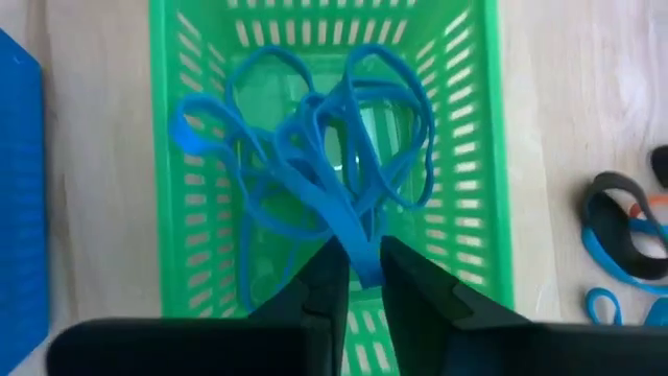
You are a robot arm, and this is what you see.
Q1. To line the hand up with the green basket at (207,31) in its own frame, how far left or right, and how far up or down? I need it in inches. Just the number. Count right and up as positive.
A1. -2.4, 2.6

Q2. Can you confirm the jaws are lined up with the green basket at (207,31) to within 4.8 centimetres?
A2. nope

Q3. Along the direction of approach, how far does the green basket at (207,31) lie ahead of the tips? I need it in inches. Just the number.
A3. 2.0

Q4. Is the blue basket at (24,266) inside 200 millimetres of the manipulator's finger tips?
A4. yep

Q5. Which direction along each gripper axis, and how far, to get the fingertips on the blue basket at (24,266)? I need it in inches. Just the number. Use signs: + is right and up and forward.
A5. -5.3, -0.8, 0.7

